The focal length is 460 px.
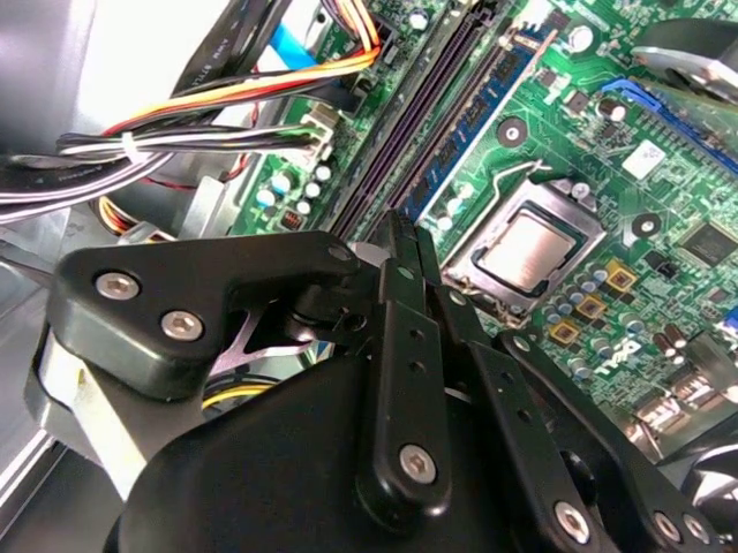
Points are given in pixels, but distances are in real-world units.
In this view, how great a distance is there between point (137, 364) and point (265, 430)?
0.022 meters

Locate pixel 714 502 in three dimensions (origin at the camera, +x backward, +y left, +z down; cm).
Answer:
(-18.8, -14.4, 9.6)

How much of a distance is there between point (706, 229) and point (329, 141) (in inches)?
6.50

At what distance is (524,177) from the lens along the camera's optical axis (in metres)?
0.187

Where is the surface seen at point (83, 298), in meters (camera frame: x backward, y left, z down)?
(-0.069, 0.043, 0.004)

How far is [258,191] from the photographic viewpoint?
7.77 inches

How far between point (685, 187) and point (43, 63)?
278 mm

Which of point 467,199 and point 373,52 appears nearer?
point 373,52

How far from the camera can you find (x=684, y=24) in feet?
0.396

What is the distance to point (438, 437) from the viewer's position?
0.072 meters

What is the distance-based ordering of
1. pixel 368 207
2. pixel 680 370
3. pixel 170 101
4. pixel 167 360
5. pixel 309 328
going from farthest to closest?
1. pixel 680 370
2. pixel 368 207
3. pixel 170 101
4. pixel 309 328
5. pixel 167 360

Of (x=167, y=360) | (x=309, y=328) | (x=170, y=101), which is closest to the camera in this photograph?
(x=167, y=360)

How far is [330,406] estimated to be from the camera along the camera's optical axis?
0.254 feet

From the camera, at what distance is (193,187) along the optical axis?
21.6 cm

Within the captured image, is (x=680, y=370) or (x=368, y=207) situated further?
(x=680, y=370)

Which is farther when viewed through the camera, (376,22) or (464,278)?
(464,278)

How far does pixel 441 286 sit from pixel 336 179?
7.5cm

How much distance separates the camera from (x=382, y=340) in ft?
0.296

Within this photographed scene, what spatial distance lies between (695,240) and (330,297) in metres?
0.175

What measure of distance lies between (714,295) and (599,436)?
0.163 m

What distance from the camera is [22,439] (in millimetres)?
166

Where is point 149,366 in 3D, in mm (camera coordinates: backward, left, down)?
(-69, 33, 14)

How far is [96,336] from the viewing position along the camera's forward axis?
7.0 cm
